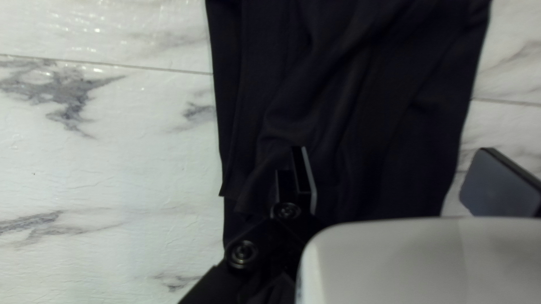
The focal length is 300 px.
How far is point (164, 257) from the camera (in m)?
0.271
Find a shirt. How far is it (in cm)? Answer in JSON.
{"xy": [360, 101], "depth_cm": 19.0}
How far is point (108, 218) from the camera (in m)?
0.250
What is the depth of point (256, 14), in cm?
17.8
